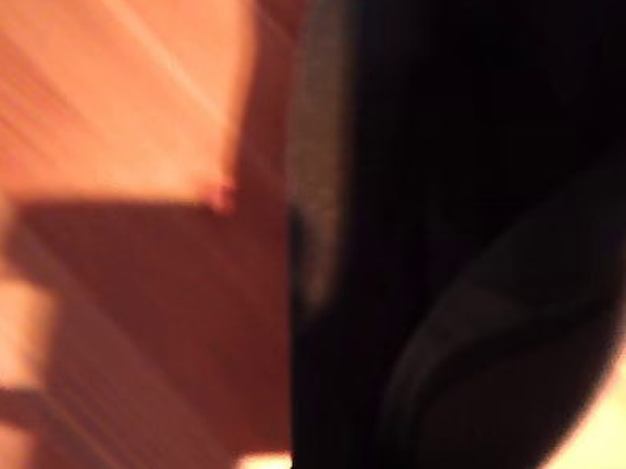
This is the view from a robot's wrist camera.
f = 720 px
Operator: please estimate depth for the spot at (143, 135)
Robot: ~0.325 m
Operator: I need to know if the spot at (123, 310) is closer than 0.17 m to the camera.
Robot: no
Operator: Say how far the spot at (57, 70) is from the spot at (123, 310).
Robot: ~0.109 m
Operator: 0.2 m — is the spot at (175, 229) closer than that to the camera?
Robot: no
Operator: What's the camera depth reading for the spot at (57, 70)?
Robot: ~0.329 m
